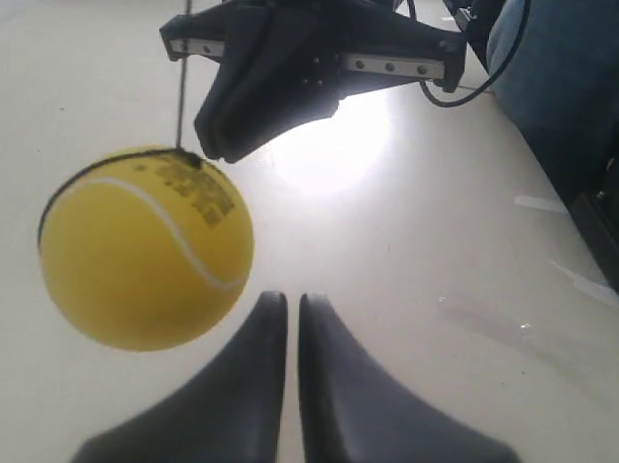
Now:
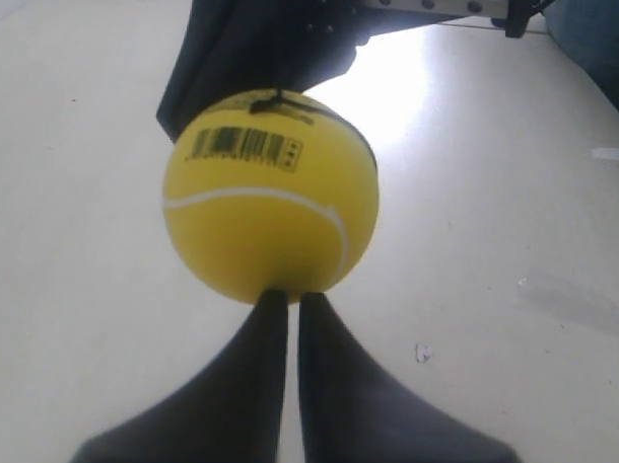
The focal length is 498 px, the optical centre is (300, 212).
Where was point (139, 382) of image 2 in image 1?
[114, 358]
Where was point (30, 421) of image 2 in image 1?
[18, 384]
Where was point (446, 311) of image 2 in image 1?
[379, 319]
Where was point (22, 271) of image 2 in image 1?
[12, 258]
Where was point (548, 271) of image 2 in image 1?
[466, 293]
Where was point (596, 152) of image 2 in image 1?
[518, 199]
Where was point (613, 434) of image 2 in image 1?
[501, 424]
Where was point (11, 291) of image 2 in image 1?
[2, 274]
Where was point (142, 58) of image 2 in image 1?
[129, 77]
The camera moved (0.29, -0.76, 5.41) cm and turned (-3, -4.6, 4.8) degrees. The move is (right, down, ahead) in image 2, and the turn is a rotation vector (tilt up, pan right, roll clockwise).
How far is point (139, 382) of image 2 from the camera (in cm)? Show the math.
Match in image 1: (114, 358)
Lens distortion: small
Corrected for the turn = (114, 358) rotated by (3, 4.6, -4.8) degrees = (172, 340)
Parallax in y = 340 - 382 = -42 px
Pixels from centre = 340 - 212 = 128 px
Depth = (focal length * move down - pixels from centre * move ahead) / parallax = (498 * (-0.76) - 128 * 5.41) / (-42) = (-378.48 - 692.48) / (-42) = -1070.96 / (-42) = 25.5 cm
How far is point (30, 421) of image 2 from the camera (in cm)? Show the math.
Match in image 1: (18, 384)
Lens distortion: small
Corrected for the turn = (18, 384) rotated by (3, 4.6, -4.8) degrees = (86, 369)
Parallax in x = 86 - 30 = 56 px
Pixels from centre = 86 - 300 = -214 px
Depth = (focal length * move right - pixels from centre * move ahead) / parallax = (498 * 0.29 - (-214) * 5.41) / 56 = (144.42 - (-1157.74)) / 56 = 1302.16 / 56 = 23.3 cm
